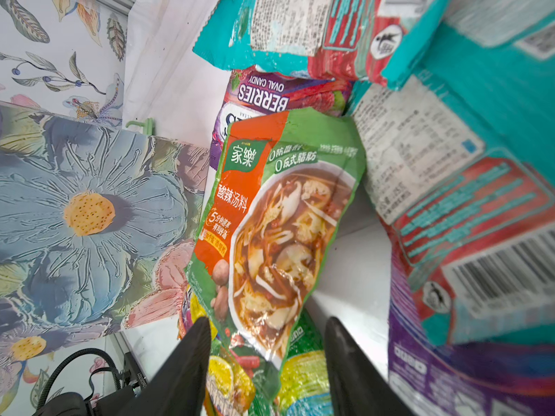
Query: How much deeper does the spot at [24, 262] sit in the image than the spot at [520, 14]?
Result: Estimated 93 mm.
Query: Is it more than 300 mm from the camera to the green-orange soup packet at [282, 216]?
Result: No.
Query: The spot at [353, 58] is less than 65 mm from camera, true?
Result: No.
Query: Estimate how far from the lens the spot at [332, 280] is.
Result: The depth is 168 mm.
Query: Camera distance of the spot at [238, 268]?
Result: 149 mm from the camera.
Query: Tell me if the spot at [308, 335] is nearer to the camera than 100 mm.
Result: No.
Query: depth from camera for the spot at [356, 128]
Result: I'd say 123 mm.
